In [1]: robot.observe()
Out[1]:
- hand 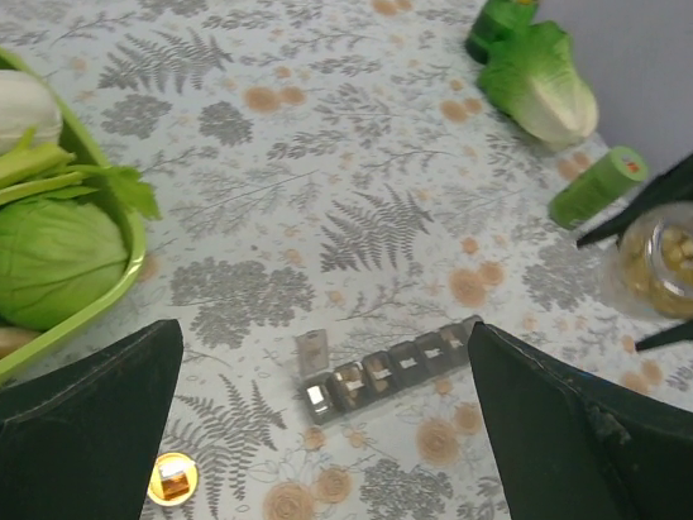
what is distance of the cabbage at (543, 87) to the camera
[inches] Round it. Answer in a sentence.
The cabbage at (543, 87) has a depth from the camera of 25 inches.
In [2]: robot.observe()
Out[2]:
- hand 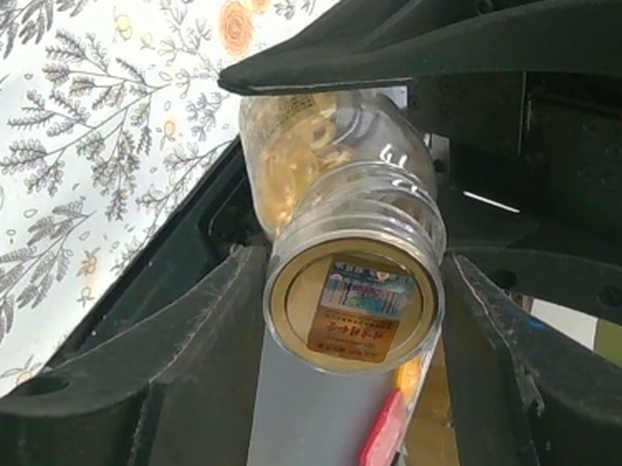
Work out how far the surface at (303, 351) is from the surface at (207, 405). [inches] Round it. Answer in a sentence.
The 3D distance between the surface at (303, 351) and the surface at (207, 405) comes to 2 inches.
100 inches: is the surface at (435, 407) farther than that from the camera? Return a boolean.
False
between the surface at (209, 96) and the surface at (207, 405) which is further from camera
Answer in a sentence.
Measured from the camera, the farther of the surface at (209, 96) and the surface at (207, 405) is the surface at (209, 96).
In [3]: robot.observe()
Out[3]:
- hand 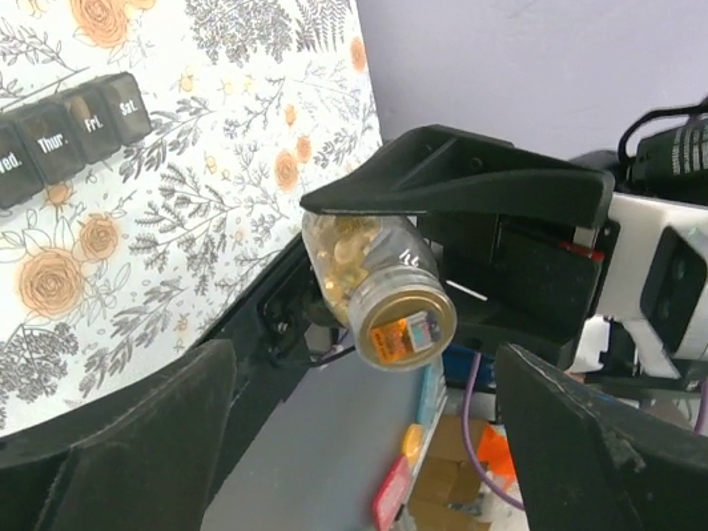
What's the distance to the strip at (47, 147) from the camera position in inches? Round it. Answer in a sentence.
The camera sees the strip at (47, 147) at a depth of 11 inches.
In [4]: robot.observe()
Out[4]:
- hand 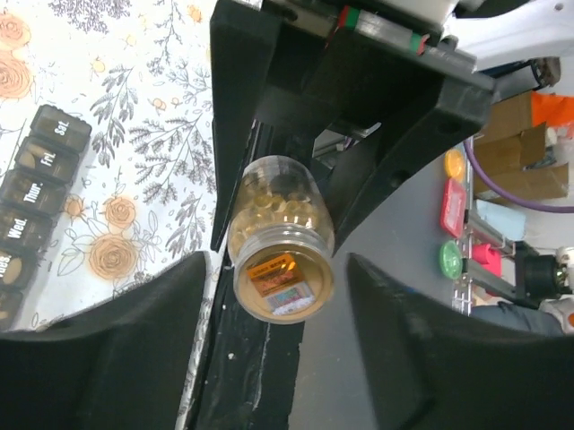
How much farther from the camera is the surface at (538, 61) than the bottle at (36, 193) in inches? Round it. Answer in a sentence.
The camera's distance to the surface at (538, 61) is greater than its distance to the bottle at (36, 193) by 66 inches.
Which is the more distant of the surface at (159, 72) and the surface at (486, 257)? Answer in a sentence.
Between the surface at (159, 72) and the surface at (486, 257), the more distant from the lens is the surface at (486, 257).
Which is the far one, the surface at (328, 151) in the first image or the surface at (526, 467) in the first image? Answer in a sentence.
Measured from the camera, the farther of the surface at (328, 151) in the first image and the surface at (526, 467) in the first image is the surface at (328, 151) in the first image.
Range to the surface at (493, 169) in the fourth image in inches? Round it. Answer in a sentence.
The distance from the camera to the surface at (493, 169) in the fourth image is 76 inches.
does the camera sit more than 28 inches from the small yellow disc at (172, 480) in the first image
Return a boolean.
False
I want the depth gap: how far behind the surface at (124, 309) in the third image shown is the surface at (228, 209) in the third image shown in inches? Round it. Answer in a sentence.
Behind the surface at (124, 309) in the third image shown, at a greater camera distance, sits the surface at (228, 209) in the third image shown, by 4 inches.
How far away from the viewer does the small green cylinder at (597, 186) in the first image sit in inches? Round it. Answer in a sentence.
The camera is separated from the small green cylinder at (597, 186) in the first image by 23 inches.
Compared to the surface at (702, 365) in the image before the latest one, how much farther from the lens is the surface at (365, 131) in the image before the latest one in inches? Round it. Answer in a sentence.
From the viewpoint, the surface at (365, 131) in the image before the latest one is farther than the surface at (702, 365) in the image before the latest one by approximately 19 inches.
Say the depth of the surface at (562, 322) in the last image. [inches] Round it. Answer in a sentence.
The distance between the camera and the surface at (562, 322) in the last image comes out to 33 inches.
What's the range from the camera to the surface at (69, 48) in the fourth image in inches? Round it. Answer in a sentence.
The surface at (69, 48) in the fourth image has a depth from the camera of 12 inches.
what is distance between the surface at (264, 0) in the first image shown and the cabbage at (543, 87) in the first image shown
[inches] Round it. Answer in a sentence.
A straight line from the surface at (264, 0) in the first image shown to the cabbage at (543, 87) in the first image shown would be 15 inches long.
